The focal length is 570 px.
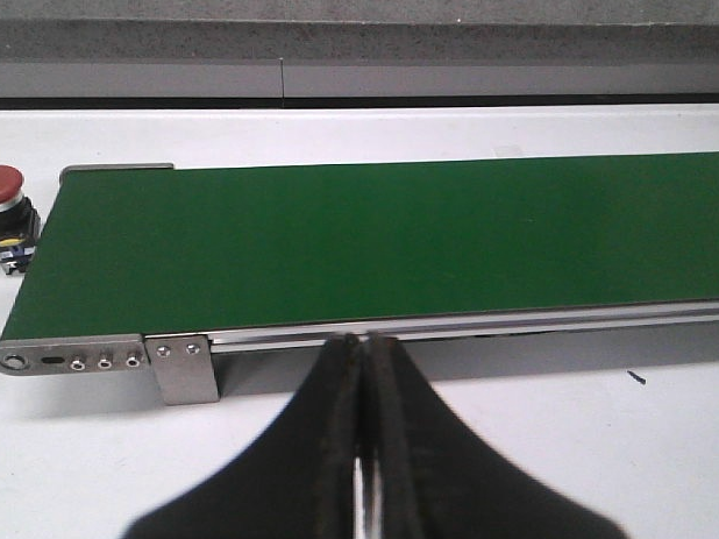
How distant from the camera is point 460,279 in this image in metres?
0.355

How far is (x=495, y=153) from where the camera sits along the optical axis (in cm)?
56.6

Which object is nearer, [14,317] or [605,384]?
[14,317]

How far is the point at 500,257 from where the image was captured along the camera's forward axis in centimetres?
37.0

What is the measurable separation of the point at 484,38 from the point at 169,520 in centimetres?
59.3

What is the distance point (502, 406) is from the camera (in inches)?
14.81

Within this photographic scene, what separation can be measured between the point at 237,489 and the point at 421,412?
30 mm

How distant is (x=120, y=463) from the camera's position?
0.338 metres

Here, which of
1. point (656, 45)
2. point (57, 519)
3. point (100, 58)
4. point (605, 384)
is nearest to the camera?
point (57, 519)

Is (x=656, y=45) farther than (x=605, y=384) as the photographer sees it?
Yes

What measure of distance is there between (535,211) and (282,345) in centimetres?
20.3

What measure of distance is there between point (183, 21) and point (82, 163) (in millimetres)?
161

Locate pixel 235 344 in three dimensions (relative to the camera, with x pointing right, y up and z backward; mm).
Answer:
(-71, -42, -328)

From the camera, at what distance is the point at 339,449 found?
0.249ft

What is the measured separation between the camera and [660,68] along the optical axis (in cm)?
62.3

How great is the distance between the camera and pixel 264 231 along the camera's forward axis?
0.377 meters

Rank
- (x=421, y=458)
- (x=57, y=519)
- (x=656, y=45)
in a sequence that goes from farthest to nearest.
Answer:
(x=656, y=45) > (x=57, y=519) > (x=421, y=458)

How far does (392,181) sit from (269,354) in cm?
15.3

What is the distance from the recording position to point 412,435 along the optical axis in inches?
3.05

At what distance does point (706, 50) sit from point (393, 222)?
460mm

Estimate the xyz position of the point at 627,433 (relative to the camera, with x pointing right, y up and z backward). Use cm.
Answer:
(16.9, -10.3, -36.7)

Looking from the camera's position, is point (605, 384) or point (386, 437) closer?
point (386, 437)

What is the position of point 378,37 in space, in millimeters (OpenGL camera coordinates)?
(19, 231, -562)
